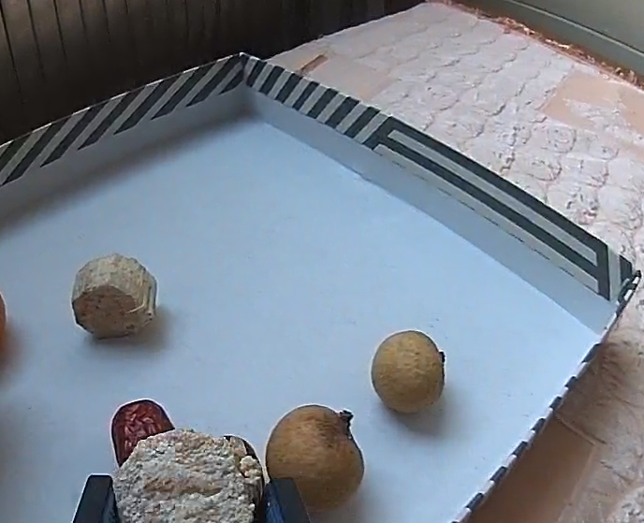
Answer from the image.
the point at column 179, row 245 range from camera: 23 cm
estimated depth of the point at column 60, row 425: 16 cm
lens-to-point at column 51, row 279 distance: 21 cm
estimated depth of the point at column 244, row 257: 23 cm
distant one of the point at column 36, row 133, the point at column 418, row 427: the point at column 36, row 133
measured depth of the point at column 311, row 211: 25 cm
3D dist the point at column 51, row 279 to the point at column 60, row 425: 7 cm
